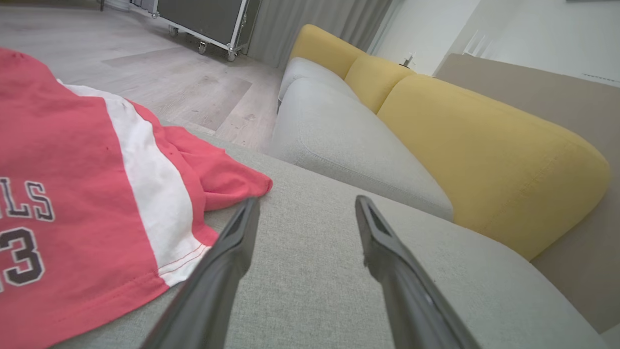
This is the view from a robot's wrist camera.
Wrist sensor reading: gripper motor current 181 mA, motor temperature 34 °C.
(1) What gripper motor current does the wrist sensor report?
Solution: The reported gripper motor current is 181 mA.
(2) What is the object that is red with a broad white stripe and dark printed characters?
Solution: It is a garment that resembles a sports jersey.
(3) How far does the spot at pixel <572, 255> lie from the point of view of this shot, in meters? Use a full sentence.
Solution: The spot at pixel <572, 255> lies at roughly 0.725 meters from the camera.
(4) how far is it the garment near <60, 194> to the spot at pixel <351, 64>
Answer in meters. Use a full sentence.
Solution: The estimated distance from the spot at pixel <351, 64> to the garment near <60, 194> is 2.775 meters.
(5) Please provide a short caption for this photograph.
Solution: Robot gripper above a sofa with a red garment
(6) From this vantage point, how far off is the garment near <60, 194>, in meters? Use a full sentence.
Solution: The garment near <60, 194> lies at roughly 0.149 meters from the camera.
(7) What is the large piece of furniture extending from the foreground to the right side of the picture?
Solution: A sofa
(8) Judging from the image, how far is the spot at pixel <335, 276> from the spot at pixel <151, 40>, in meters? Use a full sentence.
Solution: Taking depth into account, the spot at pixel <335, 276> and the spot at pixel <151, 40> are 2.461 meters apart.
